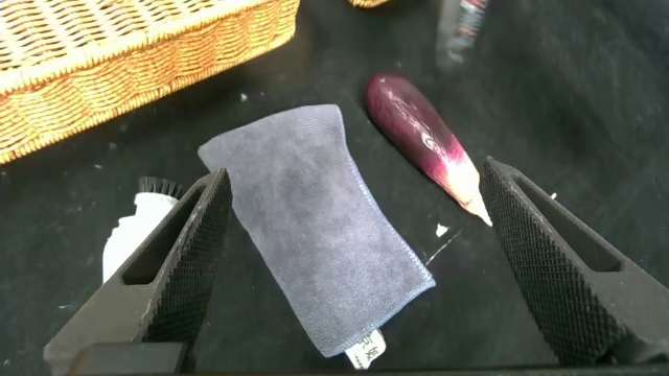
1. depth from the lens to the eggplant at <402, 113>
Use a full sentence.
The eggplant at <402, 113> lies at roughly 0.283 meters from the camera.
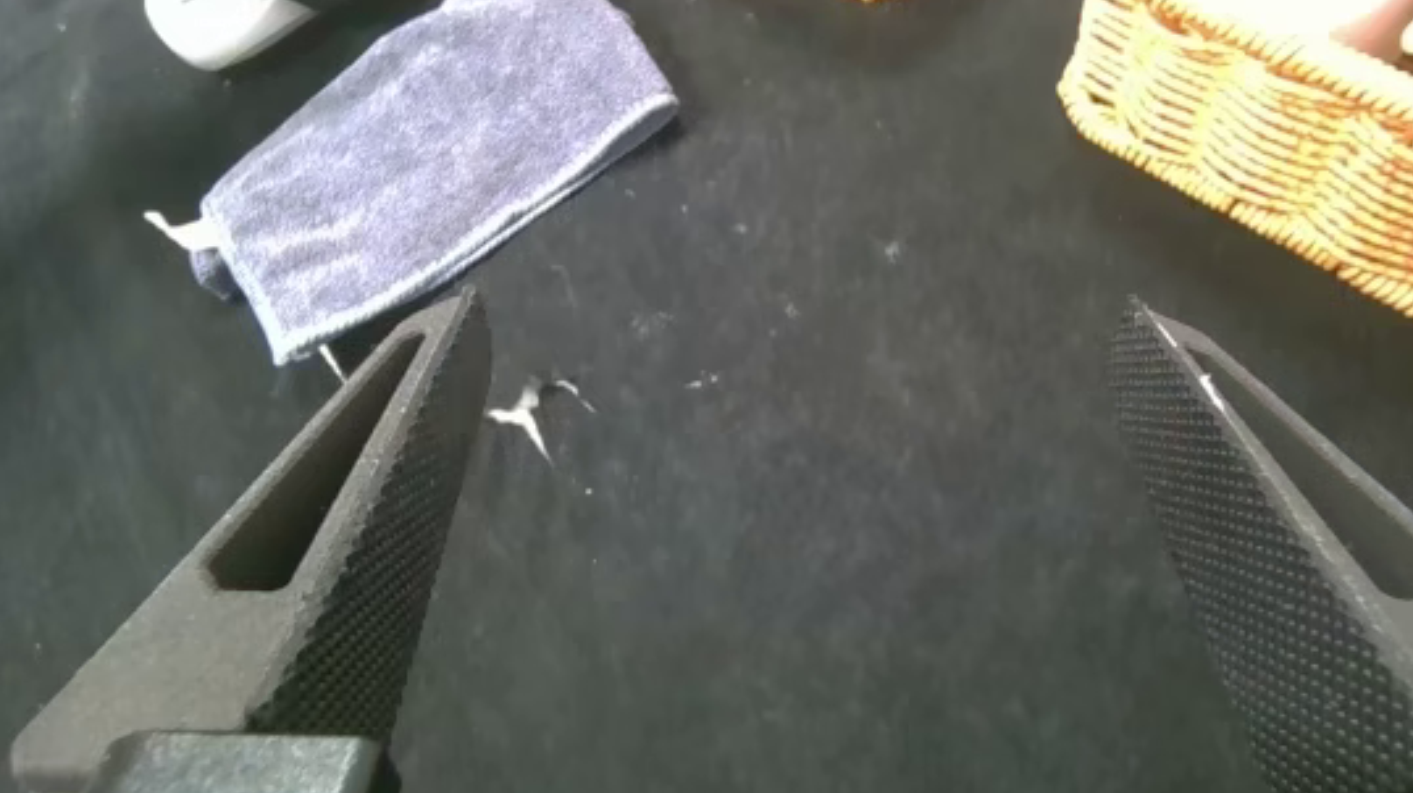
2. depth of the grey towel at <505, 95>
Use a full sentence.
The grey towel at <505, 95> lies at roughly 0.314 meters from the camera.
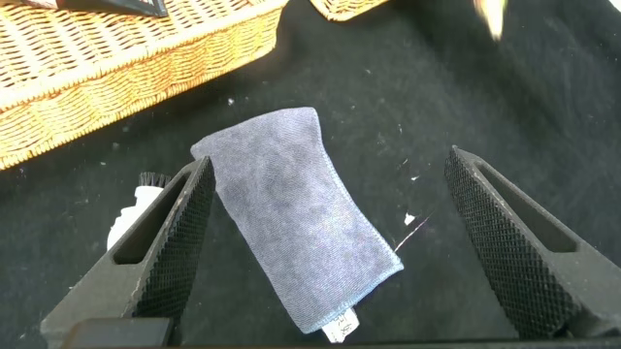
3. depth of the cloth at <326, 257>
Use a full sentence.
The cloth at <326, 257> lies at roughly 0.243 meters from the camera.
